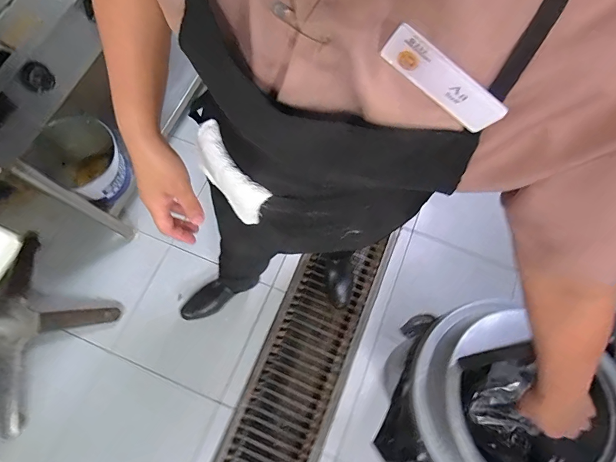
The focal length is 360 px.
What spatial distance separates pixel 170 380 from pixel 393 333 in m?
0.77

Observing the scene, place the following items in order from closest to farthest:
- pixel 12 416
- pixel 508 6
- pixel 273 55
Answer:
1. pixel 508 6
2. pixel 273 55
3. pixel 12 416

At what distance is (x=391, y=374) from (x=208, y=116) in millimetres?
1065

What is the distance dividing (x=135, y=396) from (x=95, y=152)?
824 mm

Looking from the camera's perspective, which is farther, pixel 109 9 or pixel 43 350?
pixel 43 350

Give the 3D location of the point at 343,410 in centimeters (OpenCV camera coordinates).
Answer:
(11.7, 59.9, 119.5)

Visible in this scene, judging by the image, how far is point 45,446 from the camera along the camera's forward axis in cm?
111.6

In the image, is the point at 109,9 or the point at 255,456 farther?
the point at 255,456

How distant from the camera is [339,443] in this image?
3.800ft

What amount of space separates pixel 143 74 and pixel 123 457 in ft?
4.07

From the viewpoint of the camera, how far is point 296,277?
1328 mm

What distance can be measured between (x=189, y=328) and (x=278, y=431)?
50.6 cm

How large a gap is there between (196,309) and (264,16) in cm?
111.0

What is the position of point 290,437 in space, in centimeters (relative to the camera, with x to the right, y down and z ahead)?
(-6.5, 75.0, 130.1)

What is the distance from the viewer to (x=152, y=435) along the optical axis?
116.2cm

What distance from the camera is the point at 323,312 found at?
145.7cm

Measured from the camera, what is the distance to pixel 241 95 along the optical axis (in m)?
0.28

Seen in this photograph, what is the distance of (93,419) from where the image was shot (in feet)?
3.81

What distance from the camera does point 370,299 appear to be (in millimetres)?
1320

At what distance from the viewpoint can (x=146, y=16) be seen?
0.35 metres

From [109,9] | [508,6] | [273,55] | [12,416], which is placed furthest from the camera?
[12,416]

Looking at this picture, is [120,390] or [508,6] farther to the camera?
[120,390]

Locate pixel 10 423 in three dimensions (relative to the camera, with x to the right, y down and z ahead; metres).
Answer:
(-0.934, 0.603, 1.123)
